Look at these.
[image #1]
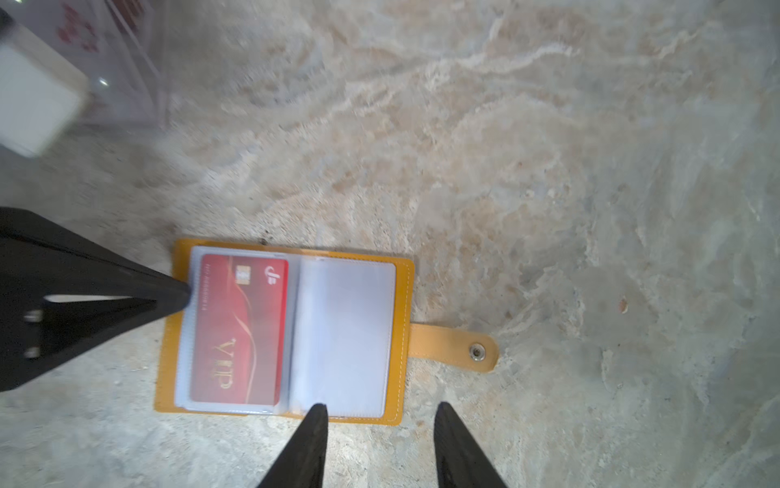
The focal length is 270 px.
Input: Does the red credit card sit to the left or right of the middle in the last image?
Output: Left
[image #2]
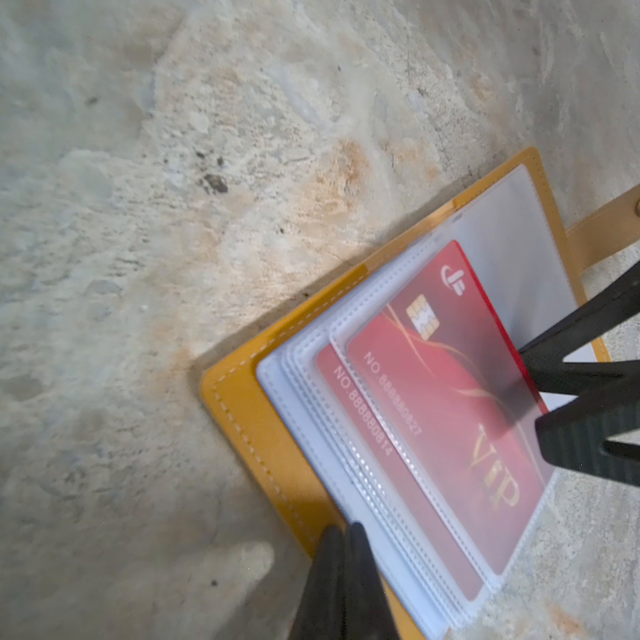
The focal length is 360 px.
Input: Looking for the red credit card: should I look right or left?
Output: Right
